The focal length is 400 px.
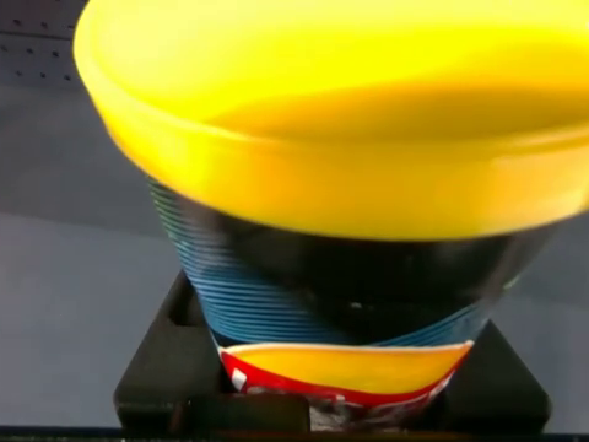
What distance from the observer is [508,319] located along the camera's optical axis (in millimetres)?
259

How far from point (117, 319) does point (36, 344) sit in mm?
45

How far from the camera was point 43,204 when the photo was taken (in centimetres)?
29.7

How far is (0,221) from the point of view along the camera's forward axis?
0.930ft

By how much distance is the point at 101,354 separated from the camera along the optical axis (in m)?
0.226

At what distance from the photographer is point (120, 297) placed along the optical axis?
0.251 m

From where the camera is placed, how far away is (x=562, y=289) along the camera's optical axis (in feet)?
0.907

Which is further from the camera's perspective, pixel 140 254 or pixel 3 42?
pixel 3 42

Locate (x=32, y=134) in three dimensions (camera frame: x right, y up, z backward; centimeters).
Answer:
(-23.1, 7.6, -34.8)

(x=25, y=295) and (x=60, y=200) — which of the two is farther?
(x=60, y=200)

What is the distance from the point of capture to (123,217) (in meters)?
0.292

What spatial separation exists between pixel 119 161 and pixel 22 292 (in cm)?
12.9

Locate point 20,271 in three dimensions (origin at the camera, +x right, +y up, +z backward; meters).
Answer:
(-0.179, -0.033, -0.258)

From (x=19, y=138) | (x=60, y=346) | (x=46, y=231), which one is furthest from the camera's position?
(x=19, y=138)

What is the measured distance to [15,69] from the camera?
0.387 m

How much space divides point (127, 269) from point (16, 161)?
0.156m

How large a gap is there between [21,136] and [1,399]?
23.4 cm

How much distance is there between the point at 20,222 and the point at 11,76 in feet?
0.656

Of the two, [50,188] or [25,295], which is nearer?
[25,295]

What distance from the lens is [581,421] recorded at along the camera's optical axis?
223 millimetres

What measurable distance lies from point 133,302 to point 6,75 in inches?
12.06

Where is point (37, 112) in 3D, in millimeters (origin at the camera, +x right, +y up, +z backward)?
(-240, 102, -370)

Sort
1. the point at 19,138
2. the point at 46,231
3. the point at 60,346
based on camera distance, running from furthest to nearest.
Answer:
1. the point at 19,138
2. the point at 46,231
3. the point at 60,346
